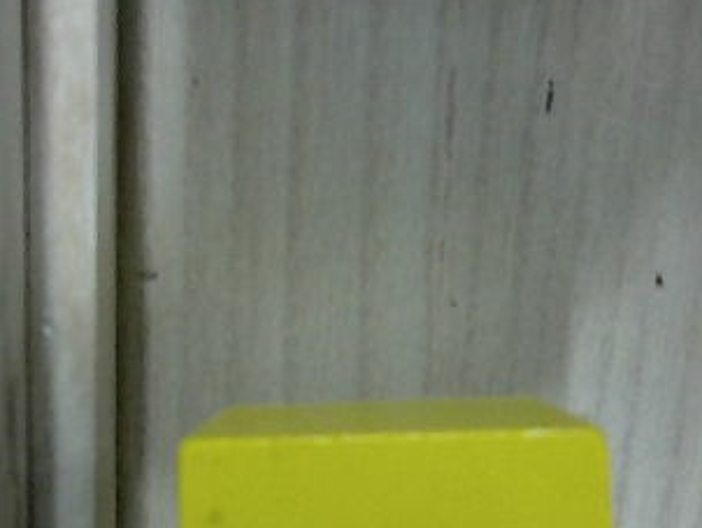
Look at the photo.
Query: I want to know how far the surface at (x=215, y=105) is from the camera. [centimetres]
Result: ~17.5 centimetres
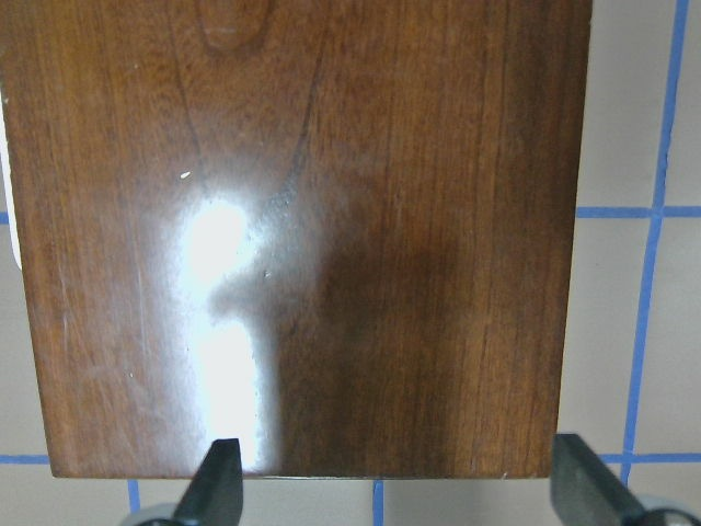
Query: I want to know how far the surface at (x=53, y=22) is from the camera. [centimetres]
Result: ~21.8 centimetres
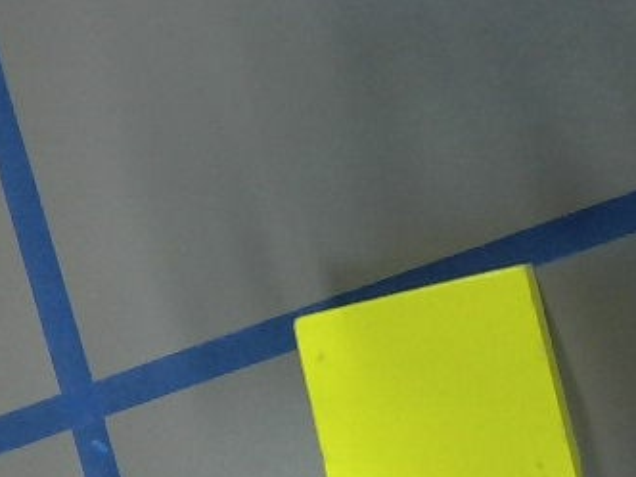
Query: I want to know how far the surface at (x=506, y=361) is from the camera. [centimetres]
Result: ~17.5 centimetres
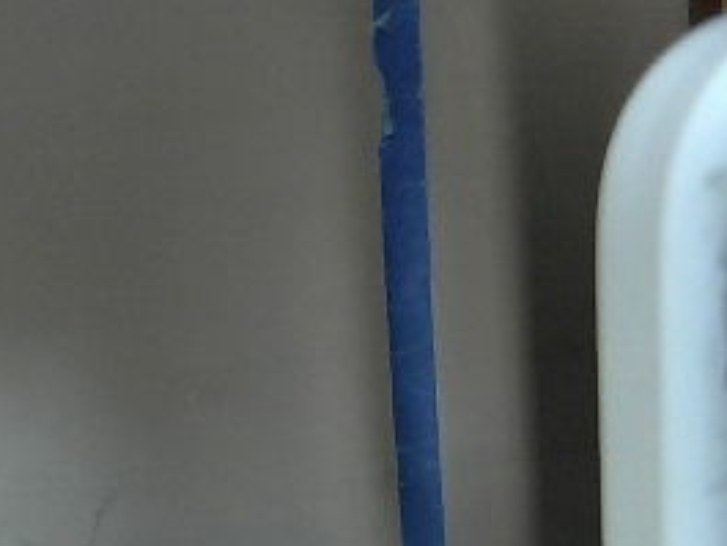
Query: I want to know how far the surface at (x=646, y=319) is from the camera. [centimetres]
Result: ~15.2 centimetres
